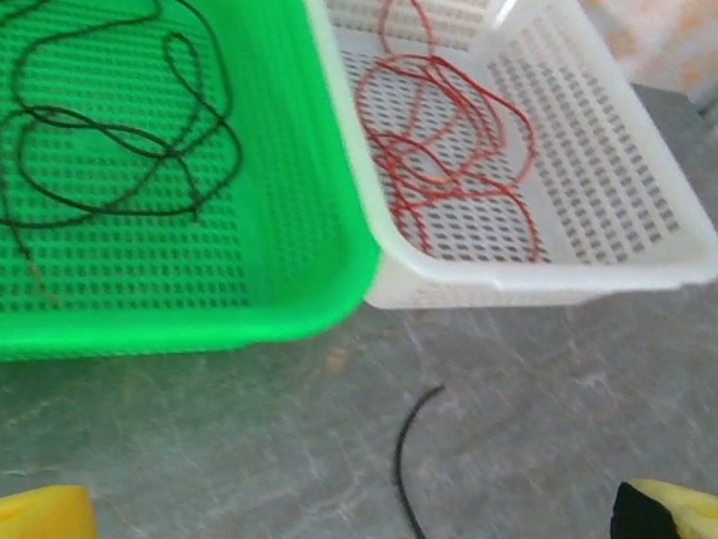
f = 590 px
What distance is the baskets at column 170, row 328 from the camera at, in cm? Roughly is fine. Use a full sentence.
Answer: The distance between the lens and the baskets at column 170, row 328 is 23 cm.
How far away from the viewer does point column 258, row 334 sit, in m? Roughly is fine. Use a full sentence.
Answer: Seen from the camera, point column 258, row 334 lies at a depth of 0.25 m.
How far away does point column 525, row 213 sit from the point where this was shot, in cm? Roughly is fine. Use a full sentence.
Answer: From where the picture was taken, point column 525, row 213 is about 49 cm away.
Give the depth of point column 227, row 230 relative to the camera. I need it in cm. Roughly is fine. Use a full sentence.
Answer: Looking through the camera, point column 227, row 230 is about 38 cm away.
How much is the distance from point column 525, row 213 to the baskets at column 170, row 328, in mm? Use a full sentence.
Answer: distance from point column 525, row 213 to the baskets at column 170, row 328 is roughly 342 mm
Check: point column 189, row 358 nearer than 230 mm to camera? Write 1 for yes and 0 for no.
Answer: 0
